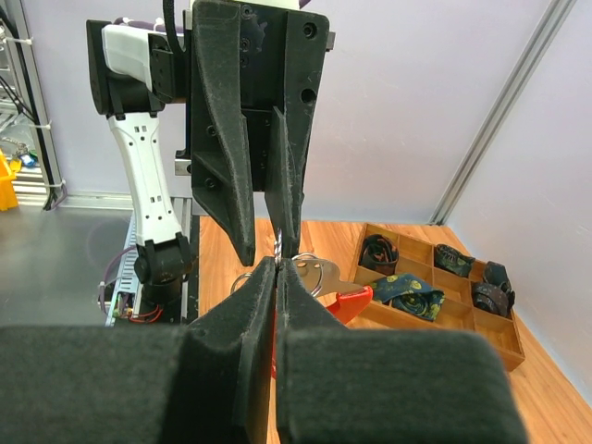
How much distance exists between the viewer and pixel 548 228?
2.519 feet

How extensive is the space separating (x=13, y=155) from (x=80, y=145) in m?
0.263

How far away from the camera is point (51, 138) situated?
2.422 ft

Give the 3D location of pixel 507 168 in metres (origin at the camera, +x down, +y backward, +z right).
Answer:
(-0.125, -0.877, 0.526)

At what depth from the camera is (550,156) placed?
0.772m

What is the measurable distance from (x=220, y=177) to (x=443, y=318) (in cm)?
70.4

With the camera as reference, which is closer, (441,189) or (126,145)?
(126,145)

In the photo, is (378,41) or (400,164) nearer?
(378,41)

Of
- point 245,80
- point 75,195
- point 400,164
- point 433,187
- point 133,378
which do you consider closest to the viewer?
point 133,378

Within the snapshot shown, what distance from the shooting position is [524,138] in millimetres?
836

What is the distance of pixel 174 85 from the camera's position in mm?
281

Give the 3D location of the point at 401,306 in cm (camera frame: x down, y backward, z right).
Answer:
(16.9, -70.0, 21.2)

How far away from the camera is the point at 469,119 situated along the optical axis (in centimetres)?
90.7

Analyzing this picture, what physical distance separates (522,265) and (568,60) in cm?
44.7

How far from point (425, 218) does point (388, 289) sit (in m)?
0.456

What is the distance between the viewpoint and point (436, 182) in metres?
1.017

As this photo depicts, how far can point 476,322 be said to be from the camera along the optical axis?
73.3cm
